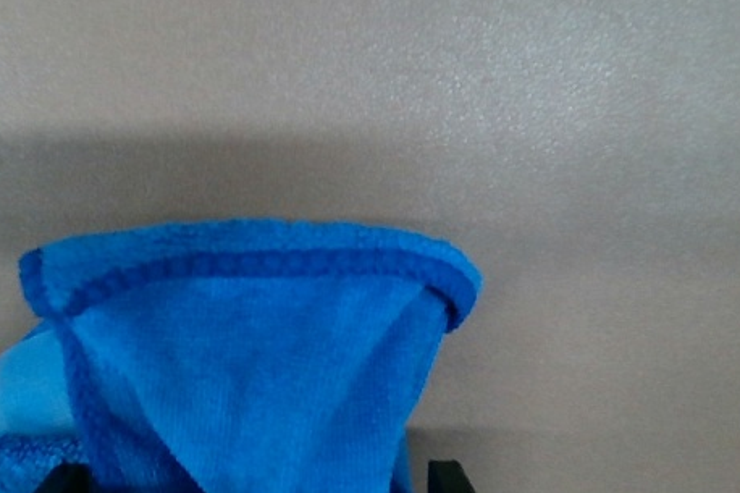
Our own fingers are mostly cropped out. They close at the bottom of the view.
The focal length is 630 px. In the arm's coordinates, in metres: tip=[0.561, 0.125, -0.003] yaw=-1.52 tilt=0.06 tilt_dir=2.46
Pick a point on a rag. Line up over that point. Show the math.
Rag: pixel (248, 364)
Where the gripper would land: (258, 479)
Gap right in the image ≈ 0.001 m
Gap up in the image ≈ 0.043 m
Image right, in the arm's axes = (cos(yaw), sin(yaw)) = (cos(-1.52), sin(-1.52)) = (0.051, -0.999)
Image up, in the arm's axes = (-sin(yaw), cos(yaw)) = (0.999, 0.051)
Move = gap right × image right + gap up × image up = 0.001 × (0.051, -0.999) + 0.043 × (0.999, 0.051) = (0.043, 0.001) m
Target = tip + move = (0.561, 0.125) + (0.043, 0.001) = (0.604, 0.126) m
Length of the move = √(0.043² + 0.001²) = 0.043 m
Lined up before moving (within 0.02 m)? 0.043 ≥ 0.02, so no
